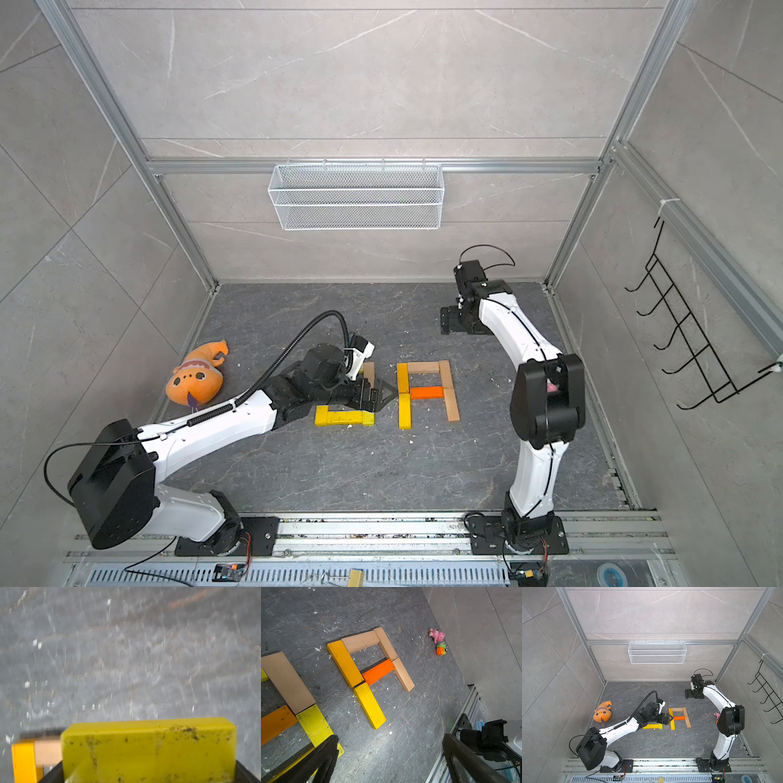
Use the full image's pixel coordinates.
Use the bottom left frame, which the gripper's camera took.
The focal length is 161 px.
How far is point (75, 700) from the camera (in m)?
0.221
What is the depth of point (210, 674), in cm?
22.3
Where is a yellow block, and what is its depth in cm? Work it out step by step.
Position in the image: (149, 753)
Edges: (63, 758), (236, 750)
Apparent size = sqrt((236 - 63)^2 + (758 - 750)^2) = 173 px
Actual size ≈ 7.4 cm
Depth = focal length * actual size / apparent size = 161 * 7.4 / 173 = 6.9 cm
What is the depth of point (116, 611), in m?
0.216
